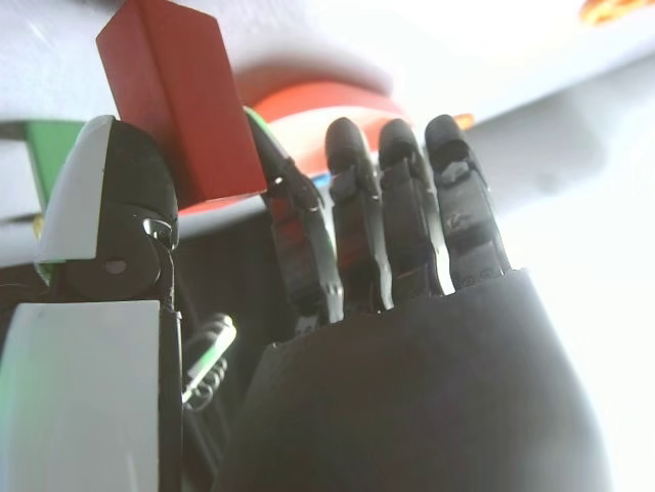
From where the picture was taken, pixel (x=358, y=108) is about 20.3 cm away.
The range from the camera to pixel (x=46, y=152) is 18.8 cm.
The direct distance between pixel (x=358, y=108) and pixel (x=46, y=152) works out to 18.1 cm.
